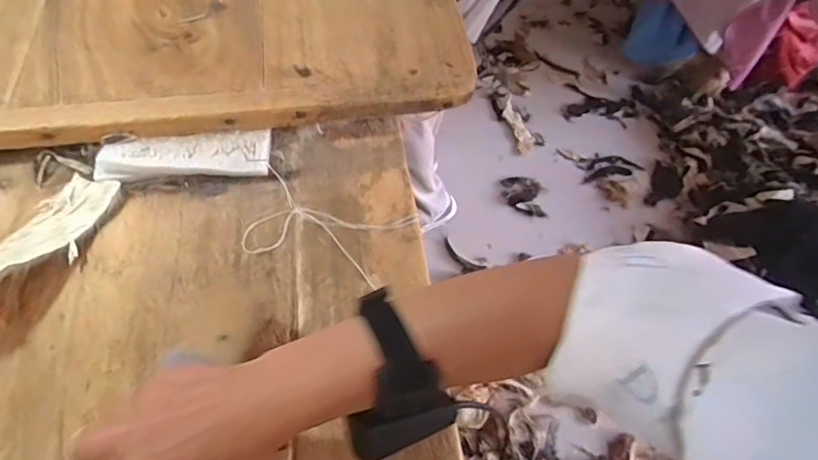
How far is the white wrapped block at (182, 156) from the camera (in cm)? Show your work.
Endpoints: (95, 160), (270, 152)
Actual size: about 15.7 cm
Size in pixels = sqrt((270 - 95)^2 + (160 - 152)^2) = 175 px
Focal length: about 540 px
Depth = focal length * actual size / size in pixels = 540 * 15.7 / 175 = 48.4 cm
